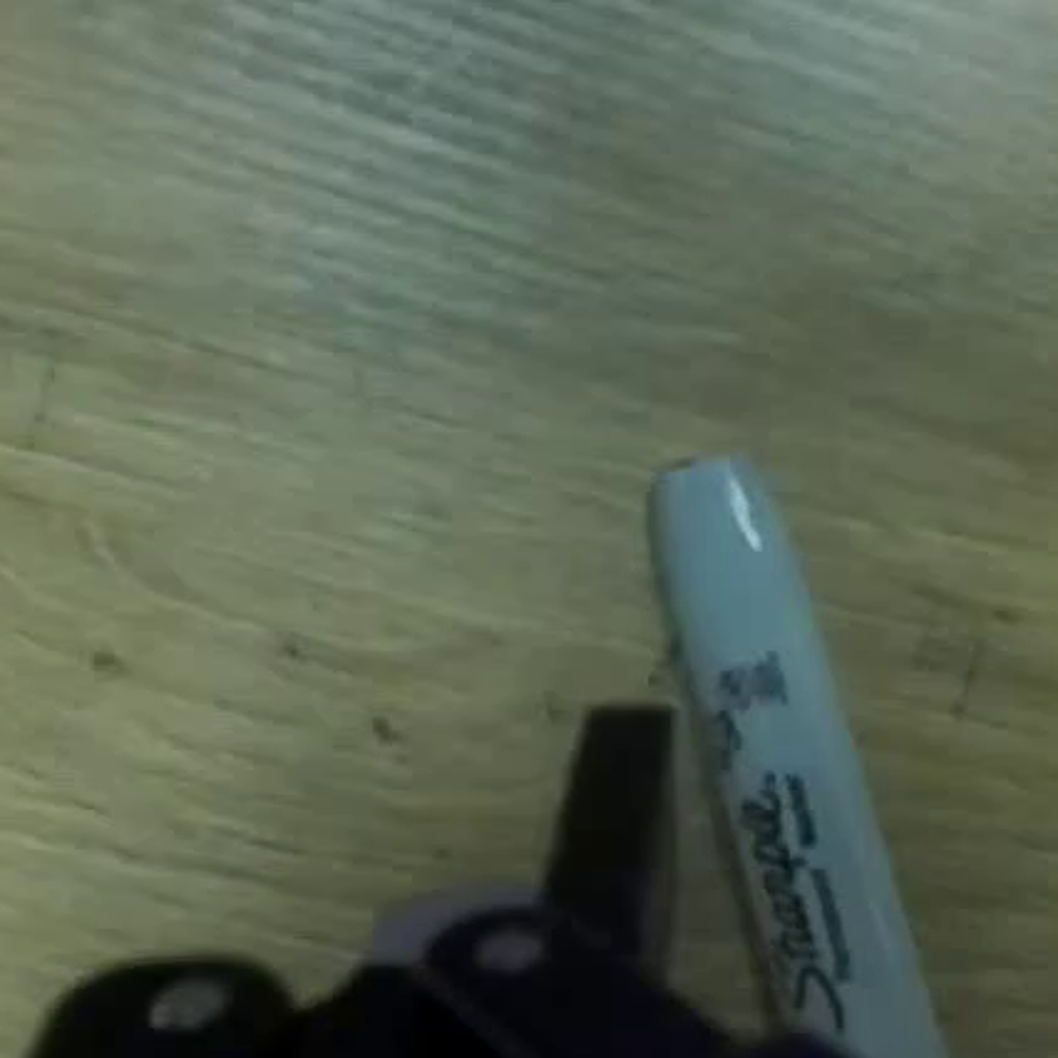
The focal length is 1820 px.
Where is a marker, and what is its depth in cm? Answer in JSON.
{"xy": [840, 974], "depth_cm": 22.4}
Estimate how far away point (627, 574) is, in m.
0.241
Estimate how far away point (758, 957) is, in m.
0.233
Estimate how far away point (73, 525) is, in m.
0.234
